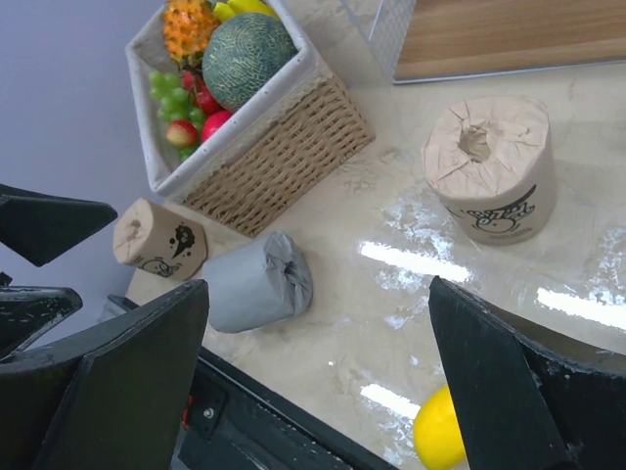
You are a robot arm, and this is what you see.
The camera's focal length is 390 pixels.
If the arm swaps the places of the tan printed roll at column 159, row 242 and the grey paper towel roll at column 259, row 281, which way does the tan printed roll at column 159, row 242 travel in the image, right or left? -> right
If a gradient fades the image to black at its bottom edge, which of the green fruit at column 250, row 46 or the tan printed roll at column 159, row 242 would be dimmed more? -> the tan printed roll
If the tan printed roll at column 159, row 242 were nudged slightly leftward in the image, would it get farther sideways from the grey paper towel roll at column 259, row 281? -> yes
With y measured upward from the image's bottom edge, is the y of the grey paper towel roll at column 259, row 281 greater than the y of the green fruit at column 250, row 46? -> no
